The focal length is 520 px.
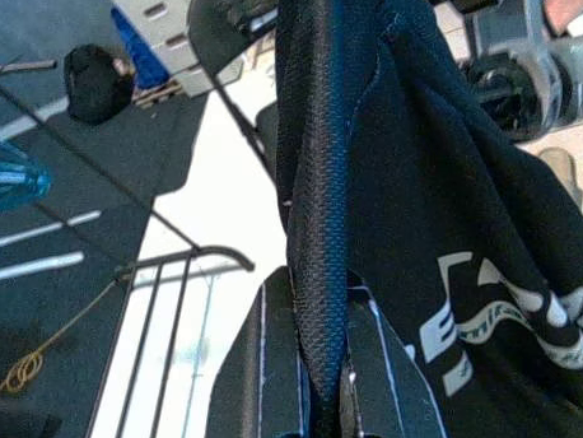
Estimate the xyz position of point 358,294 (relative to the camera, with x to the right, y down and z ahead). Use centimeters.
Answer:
(1.1, 1.3, 8.7)

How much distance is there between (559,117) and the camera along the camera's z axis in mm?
344

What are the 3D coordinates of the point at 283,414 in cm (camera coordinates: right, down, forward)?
(-0.1, 2.5, 6.5)

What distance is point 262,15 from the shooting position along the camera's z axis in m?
1.072

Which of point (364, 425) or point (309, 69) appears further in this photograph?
point (309, 69)

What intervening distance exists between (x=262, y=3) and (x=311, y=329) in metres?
1.089

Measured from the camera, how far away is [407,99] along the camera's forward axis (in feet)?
0.484

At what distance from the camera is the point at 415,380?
7.2cm

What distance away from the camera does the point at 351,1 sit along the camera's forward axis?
11.2 cm

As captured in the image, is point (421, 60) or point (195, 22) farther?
point (195, 22)

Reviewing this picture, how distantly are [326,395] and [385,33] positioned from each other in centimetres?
9.2

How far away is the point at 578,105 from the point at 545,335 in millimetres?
174

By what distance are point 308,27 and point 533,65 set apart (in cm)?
27.4

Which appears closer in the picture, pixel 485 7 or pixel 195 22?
pixel 485 7

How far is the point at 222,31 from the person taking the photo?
1.093 meters

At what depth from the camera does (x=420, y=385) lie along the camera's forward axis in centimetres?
7.1

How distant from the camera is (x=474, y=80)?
1.106 feet
